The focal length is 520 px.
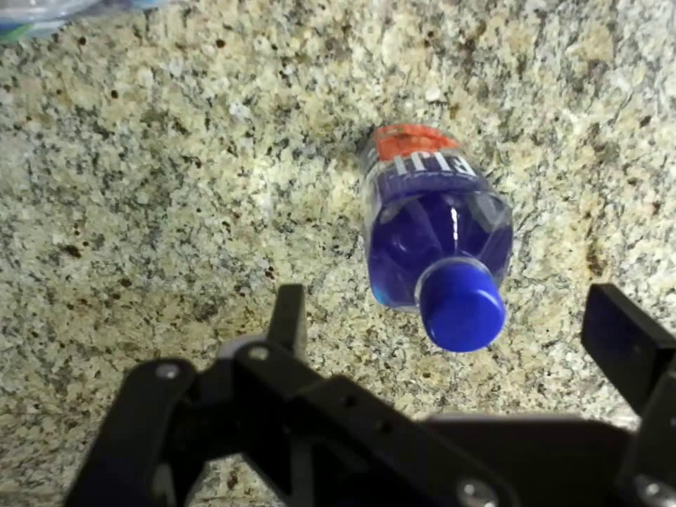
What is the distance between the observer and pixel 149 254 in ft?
1.234

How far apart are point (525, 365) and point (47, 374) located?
39.1 centimetres

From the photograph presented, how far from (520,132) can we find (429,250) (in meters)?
0.168

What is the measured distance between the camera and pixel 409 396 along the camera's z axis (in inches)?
17.19

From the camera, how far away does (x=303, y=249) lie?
1.227 ft

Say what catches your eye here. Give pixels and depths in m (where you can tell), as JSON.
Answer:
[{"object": "granite countertop", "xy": [144, 210], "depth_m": 0.361}, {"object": "blue cap", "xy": [465, 310], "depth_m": 0.185}, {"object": "upright FIJI water bottle", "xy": [440, 233]}]

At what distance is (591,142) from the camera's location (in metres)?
0.338

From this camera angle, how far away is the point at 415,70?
0.318 meters

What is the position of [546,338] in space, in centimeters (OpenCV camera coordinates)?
(16.8, 6.8, 41.0)

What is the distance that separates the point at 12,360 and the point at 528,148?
424 mm

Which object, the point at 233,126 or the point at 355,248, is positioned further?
the point at 355,248

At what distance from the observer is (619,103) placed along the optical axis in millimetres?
326

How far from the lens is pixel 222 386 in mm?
113

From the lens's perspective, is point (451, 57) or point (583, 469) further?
point (451, 57)

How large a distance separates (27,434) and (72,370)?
0.209ft

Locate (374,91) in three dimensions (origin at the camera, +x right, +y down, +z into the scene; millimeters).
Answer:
(23, -102, 324)

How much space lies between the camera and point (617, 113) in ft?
1.080

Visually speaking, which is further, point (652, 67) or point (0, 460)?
point (0, 460)
